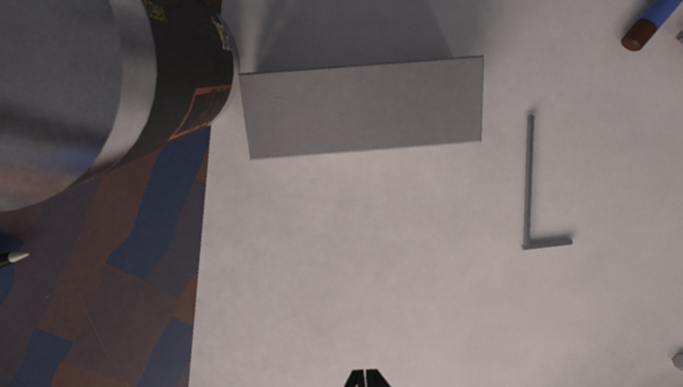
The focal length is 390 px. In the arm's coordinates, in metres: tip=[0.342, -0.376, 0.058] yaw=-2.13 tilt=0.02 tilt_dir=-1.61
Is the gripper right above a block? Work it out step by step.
Block: pixel (362, 107)
Going straight down, the gripper lands at: (347, 258)
Offset right in the picture ~ 0.006 m
Offset up in the picture ~ 0.088 m
Picture right, in the arm's axes = (cos(yaw), sin(yaw)) = (cos(-2.13), sin(-2.13)) = (-0.531, -0.848)
Picture up, in the arm's axes = (-sin(yaw), cos(yaw)) = (0.848, -0.531)
Move = offset right * picture right + offset up * picture up = 0.006 * (-0.531, -0.848) + 0.088 * (0.848, -0.531) = (0.071, -0.052) m
New position = tip + move = (0.342, -0.376) + (0.071, -0.052) = (0.413, -0.428) m
Distance to move = sqrt(0.071**2 + (-0.052)**2) = 0.088 m
Lined up (within 0.02 m)? 0.088 >= 0.02, so no
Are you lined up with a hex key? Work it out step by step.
Hex key: pixel (528, 195)
Going straight down, the gripper lands at: (347, 258)
Offset right in the picture ~ 0.101 m
Offset up in the picture ~ 0.035 m
Picture right, in the arm's axes = (cos(yaw), sin(yaw)) = (cos(-2.13), sin(-2.13)) = (-0.531, -0.848)
Picture up, in the arm's axes = (-sin(yaw), cos(yaw)) = (0.848, -0.531)
Move = offset right * picture right + offset up * picture up = 0.101 * (-0.531, -0.848) + 0.035 * (0.848, -0.531) = (-0.024, -0.104) m
New position = tip + move = (0.342, -0.376) + (-0.024, -0.104) = (0.318, -0.480) m
Distance to move = sqrt((-0.024)**2 + (-0.104)**2) = 0.107 m
Lined up (within 0.02 m)? 0.107 >= 0.02, so no
